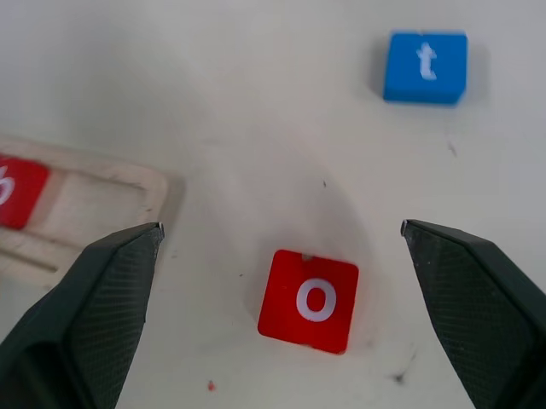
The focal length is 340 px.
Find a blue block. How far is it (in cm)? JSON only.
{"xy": [427, 63], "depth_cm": 15.8}
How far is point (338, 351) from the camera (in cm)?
12.8
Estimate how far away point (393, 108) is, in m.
0.17
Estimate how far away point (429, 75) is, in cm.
15.6
